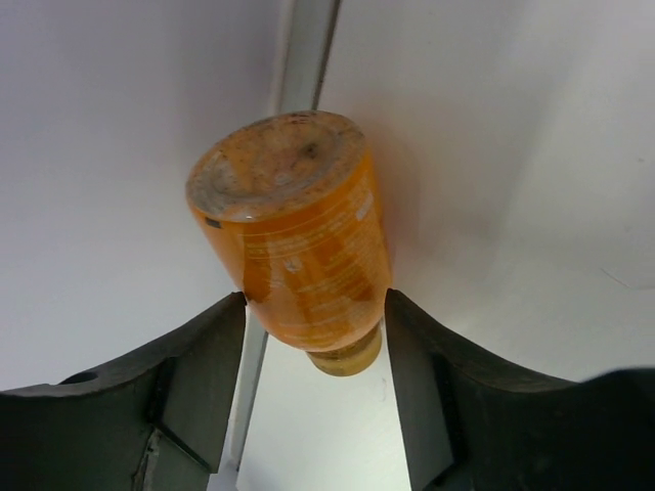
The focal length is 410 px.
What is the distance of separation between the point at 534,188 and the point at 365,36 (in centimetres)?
8.1

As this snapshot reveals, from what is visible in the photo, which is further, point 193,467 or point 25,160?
point 25,160

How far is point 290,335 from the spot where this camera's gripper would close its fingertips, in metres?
0.02

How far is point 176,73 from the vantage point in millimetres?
155

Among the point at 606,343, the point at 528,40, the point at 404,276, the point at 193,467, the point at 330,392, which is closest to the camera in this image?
the point at 193,467

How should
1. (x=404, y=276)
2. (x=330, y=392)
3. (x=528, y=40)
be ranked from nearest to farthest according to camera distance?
(x=528, y=40) < (x=404, y=276) < (x=330, y=392)

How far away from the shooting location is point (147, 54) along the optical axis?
0.466ft

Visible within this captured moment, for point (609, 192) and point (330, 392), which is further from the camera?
point (330, 392)

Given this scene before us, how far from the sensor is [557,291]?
0.14m

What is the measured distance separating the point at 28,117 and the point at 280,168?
0.08 metres

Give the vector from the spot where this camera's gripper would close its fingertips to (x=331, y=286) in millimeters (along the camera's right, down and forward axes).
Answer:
(6, -7, -16)

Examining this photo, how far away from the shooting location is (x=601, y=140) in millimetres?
111

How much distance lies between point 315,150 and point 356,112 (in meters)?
0.05

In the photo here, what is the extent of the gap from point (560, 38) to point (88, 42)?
14.0 cm

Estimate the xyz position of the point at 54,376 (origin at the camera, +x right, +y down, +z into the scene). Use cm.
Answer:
(-15.5, 7.3, 22.6)

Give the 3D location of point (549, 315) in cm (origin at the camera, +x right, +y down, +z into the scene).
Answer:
(8.0, 2.4, 14.5)

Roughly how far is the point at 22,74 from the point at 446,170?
14.1cm

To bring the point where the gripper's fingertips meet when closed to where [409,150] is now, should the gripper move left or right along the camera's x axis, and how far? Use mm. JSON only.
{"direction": "right", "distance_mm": 36}

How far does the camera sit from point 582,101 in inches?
4.32

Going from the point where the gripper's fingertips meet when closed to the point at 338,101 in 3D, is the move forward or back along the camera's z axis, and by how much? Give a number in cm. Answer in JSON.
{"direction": "forward", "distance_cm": 2.1}

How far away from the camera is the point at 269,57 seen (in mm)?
180

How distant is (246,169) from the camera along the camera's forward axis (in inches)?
5.24

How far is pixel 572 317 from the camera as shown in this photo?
139 millimetres

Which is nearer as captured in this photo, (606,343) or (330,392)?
(606,343)

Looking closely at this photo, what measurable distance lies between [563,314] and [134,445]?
0.452 ft

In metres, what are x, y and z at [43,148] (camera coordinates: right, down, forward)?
(-0.099, -0.035, 0.139)

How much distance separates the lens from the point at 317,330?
147 mm
